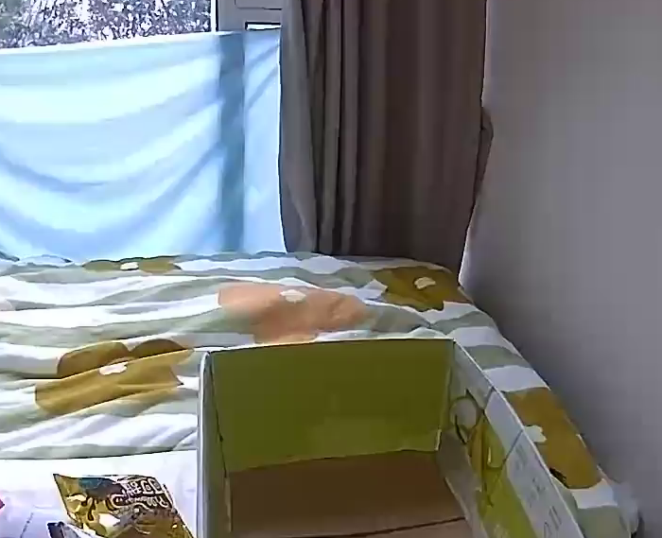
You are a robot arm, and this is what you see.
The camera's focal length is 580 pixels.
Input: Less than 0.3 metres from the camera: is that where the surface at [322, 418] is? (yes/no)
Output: no
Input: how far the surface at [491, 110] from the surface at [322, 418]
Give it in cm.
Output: approx. 122.5 centimetres
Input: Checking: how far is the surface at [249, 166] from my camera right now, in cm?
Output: approx. 171.6 centimetres
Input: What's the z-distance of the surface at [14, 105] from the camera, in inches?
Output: approx. 57.4 inches
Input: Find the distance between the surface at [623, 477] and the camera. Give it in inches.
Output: approx. 37.8 inches
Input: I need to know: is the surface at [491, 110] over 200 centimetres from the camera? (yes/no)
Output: no
